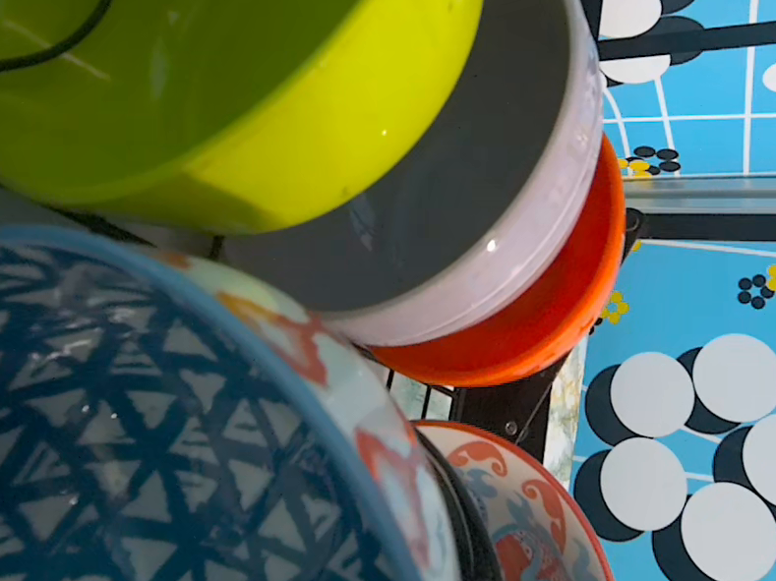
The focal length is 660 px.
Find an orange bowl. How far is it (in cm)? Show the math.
Location: (525, 339)
Edges: (435, 384), (624, 210)
Size in the image = √((624 − 435)² + (384 − 210)²) = 257 px
True size ≈ 8.2 cm
Depth = focal length × true size / size in the image = 660 × 8.2 / 257 = 21.1 cm
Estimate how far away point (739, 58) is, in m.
0.497
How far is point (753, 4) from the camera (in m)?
0.450
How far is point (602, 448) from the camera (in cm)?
63.3
